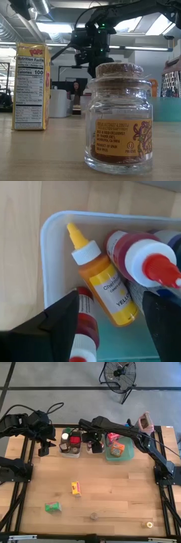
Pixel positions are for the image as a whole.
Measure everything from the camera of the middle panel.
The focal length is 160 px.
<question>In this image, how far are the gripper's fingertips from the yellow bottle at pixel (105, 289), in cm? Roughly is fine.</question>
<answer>5 centimeters.</answer>
